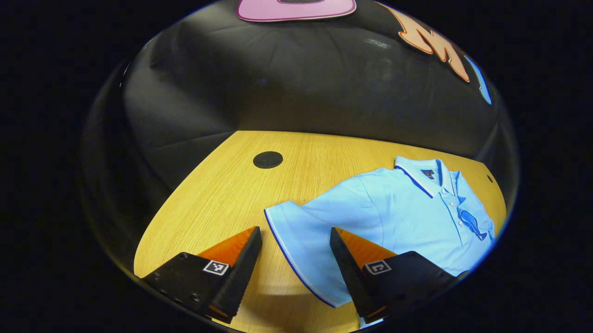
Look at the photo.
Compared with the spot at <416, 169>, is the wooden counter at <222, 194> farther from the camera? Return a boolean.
False
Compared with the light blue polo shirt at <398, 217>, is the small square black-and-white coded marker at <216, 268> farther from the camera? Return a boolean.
False
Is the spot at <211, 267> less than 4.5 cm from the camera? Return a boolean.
False
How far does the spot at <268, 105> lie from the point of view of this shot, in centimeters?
About 29.0 cm
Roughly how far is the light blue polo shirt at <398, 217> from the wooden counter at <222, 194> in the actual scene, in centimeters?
About 23.9 cm
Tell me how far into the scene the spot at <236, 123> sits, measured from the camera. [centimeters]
About 32.8 cm
